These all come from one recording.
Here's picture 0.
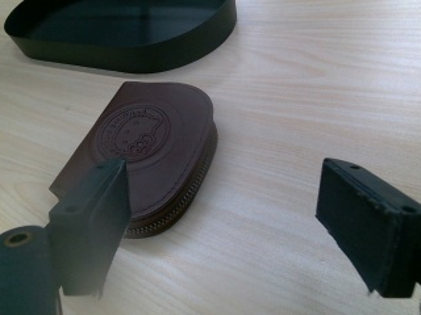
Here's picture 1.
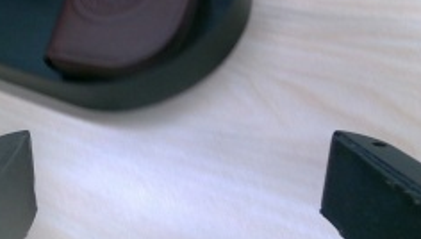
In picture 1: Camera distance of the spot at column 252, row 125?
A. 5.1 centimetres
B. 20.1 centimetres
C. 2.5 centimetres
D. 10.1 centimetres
B.
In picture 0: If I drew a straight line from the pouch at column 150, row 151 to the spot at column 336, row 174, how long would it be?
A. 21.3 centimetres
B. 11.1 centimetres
B.
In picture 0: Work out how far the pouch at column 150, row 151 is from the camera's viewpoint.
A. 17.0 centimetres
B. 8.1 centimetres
A.
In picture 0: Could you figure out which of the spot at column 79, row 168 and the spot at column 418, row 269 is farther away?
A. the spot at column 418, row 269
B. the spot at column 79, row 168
B.
